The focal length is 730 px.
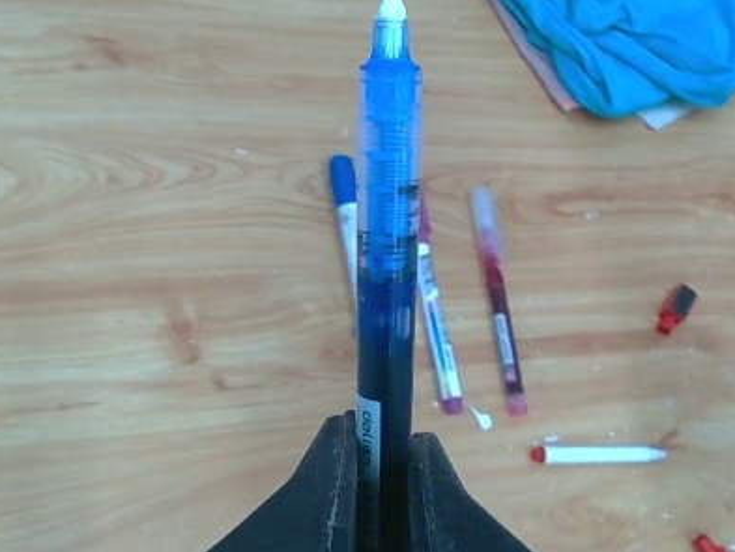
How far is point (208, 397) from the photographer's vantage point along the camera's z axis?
37.4 centimetres

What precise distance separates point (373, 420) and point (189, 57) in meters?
0.384

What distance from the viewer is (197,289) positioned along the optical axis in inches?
15.60

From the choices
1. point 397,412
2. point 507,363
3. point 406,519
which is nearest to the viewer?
point 406,519

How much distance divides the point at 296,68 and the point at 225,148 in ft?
0.244

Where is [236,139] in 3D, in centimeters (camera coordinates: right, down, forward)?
(-7.6, -7.9, 43.8)

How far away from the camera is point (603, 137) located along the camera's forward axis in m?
0.499

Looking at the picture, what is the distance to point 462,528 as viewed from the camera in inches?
3.46

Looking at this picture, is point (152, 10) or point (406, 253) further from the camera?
point (152, 10)

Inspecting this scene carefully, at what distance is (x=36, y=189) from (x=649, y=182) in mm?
378

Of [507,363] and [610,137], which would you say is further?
[610,137]

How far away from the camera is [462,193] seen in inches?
17.98

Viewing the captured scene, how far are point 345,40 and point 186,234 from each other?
172 millimetres

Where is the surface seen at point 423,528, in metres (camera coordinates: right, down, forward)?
(0.007, 0.032, 0.089)

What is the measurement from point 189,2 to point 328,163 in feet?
0.444

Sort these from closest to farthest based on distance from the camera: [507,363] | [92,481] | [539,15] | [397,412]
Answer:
[397,412] < [92,481] < [507,363] < [539,15]

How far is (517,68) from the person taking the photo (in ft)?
1.662

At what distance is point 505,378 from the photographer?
1.347 feet

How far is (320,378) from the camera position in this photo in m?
0.390

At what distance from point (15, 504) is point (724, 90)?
19.48 inches

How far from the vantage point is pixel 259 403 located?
0.378m

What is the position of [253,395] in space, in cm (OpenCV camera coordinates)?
(-5.9, 6.3, 37.9)

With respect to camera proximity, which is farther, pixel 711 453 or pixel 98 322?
pixel 711 453
